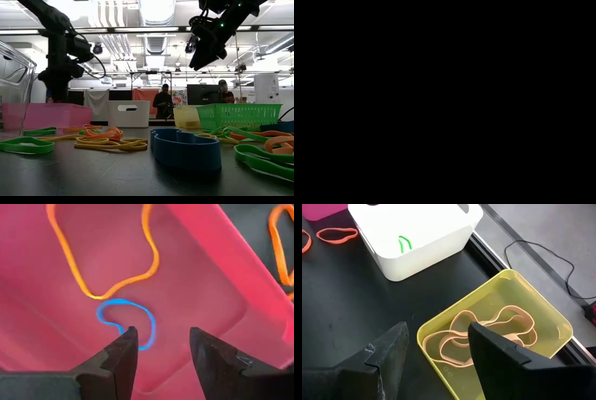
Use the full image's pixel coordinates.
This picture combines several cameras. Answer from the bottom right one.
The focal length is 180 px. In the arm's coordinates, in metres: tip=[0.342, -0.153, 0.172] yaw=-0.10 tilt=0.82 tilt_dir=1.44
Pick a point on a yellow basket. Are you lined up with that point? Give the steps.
Yellow basket: pixel (547, 313)
Spot straight below the gripper: (429, 359)
Error right in the picture ~ 0.173 m
Error up in the picture ~ 0.067 m
Picture right, in the arm's axes = (cos(yaw), sin(yaw)) = (cos(-0.10), sin(-0.10)) = (0.995, -0.100)
Picture up, in the arm's axes = (-sin(yaw), cos(yaw)) = (0.100, 0.995)
Move = error right * picture right + error up * picture up = 0.173 * (0.995, -0.100) + 0.067 * (0.100, 0.995) = (0.179, 0.049) m
New position = tip + move = (0.342, -0.153) + (0.179, 0.049) = (0.521, -0.104) m
Distance to move = sqrt(0.179**2 + 0.049**2) = 0.186 m
Lined up (within 0.02 m)? 0.186 >= 0.02, so no
